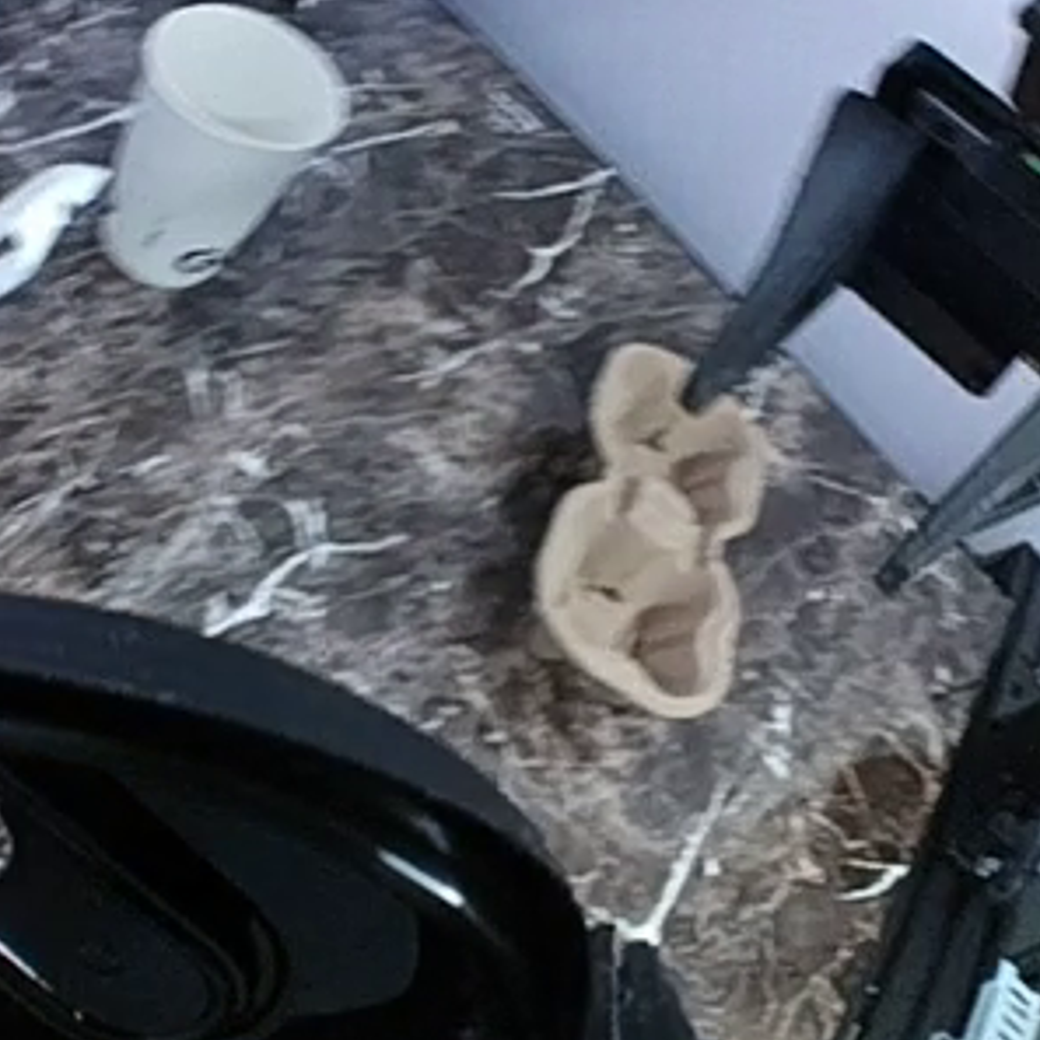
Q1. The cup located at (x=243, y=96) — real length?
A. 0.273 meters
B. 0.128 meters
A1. B

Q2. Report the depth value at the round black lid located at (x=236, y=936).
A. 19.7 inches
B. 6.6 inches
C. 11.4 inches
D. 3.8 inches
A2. D

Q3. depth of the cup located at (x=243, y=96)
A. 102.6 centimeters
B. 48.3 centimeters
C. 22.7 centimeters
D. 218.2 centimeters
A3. B

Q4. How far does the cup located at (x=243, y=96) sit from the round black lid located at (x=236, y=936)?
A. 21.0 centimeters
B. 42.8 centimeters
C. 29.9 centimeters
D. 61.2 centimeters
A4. B

